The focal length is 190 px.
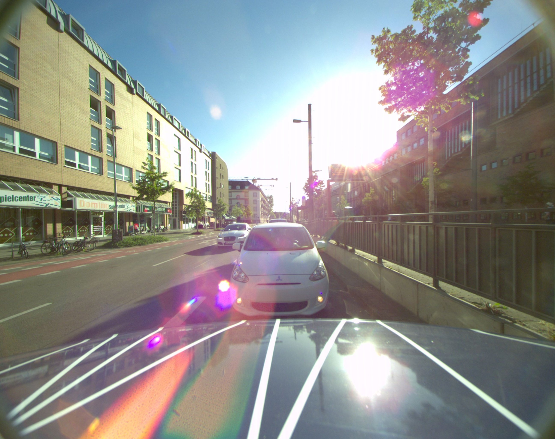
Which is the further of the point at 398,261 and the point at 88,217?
the point at 88,217

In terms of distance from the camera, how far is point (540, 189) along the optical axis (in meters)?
18.6

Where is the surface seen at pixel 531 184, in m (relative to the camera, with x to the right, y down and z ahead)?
(23.75, -3.51, 18.33)

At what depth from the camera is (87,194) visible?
1790 cm

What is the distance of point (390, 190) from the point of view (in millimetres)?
45690

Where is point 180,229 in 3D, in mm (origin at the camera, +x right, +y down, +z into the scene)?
(-17732, 1461, 35197)

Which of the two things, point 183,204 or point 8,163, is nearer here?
point 8,163

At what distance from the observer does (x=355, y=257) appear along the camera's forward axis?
5.26 meters

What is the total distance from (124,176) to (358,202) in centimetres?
6336

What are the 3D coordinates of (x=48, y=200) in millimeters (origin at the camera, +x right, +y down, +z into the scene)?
(-16862, -1508, 14281)

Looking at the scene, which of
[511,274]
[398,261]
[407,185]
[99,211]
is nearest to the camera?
[511,274]

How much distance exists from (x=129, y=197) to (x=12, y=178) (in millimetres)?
10018

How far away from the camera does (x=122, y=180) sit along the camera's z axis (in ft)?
71.6

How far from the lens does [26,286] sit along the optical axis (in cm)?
580

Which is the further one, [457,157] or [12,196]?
[457,157]

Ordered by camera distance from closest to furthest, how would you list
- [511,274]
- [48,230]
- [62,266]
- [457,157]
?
[511,274] → [62,266] → [48,230] → [457,157]

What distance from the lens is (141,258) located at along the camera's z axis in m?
9.71

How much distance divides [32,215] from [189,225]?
2468cm

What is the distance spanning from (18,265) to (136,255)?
14.6ft

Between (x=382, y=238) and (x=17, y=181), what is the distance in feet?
74.6

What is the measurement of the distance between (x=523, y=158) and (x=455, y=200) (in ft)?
29.8

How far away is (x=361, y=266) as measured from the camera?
175 inches

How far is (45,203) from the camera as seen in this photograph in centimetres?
1412
